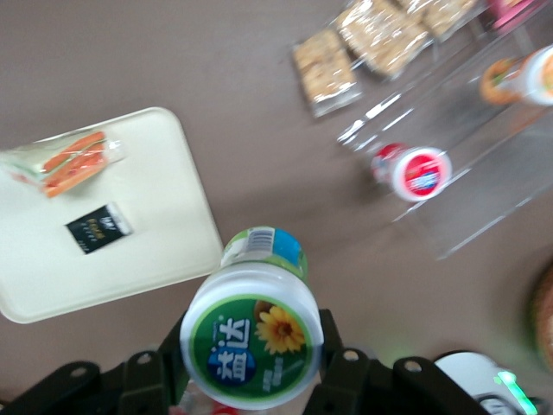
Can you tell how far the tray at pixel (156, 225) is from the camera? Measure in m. 0.521
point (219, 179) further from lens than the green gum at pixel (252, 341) Yes.
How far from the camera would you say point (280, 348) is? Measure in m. 0.126
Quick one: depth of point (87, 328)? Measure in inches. 22.3
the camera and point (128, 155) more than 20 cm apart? Yes.
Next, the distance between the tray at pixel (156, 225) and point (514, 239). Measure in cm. 58.6
